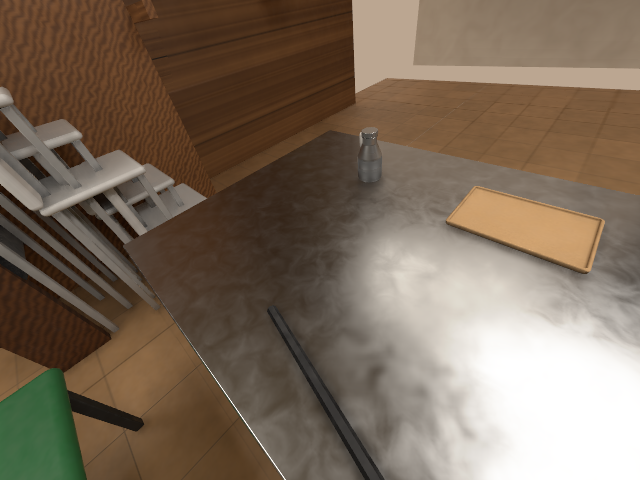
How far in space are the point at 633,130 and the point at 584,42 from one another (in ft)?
8.409

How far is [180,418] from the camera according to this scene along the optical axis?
1217 millimetres

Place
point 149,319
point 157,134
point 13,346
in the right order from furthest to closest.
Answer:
1. point 157,134
2. point 149,319
3. point 13,346

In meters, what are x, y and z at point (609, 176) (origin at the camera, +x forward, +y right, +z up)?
(2.065, 2.355, 0.517)

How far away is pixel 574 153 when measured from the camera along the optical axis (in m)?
2.365

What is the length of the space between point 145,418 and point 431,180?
168.9cm

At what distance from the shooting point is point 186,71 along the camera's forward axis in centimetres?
241.0

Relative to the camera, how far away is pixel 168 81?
234.2 centimetres

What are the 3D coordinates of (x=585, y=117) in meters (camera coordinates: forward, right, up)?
(2.841, 2.973, 1.372)

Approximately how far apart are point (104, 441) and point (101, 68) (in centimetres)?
209.0

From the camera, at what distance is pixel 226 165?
307.9cm

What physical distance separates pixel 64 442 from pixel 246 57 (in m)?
3.260

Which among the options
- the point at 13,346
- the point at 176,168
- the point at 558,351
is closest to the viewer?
the point at 558,351

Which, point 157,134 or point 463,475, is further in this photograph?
point 157,134

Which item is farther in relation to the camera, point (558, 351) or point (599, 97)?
point (599, 97)

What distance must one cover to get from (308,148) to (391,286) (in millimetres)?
885

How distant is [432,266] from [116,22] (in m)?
2.271

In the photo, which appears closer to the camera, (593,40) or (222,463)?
(222,463)

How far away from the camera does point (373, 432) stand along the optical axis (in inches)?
16.49

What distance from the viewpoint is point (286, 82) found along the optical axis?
10.540 feet

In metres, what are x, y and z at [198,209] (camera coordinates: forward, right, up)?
(0.987, -0.473, 0.119)

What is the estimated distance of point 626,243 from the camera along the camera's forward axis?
61.5cm

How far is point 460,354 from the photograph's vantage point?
48.6 cm
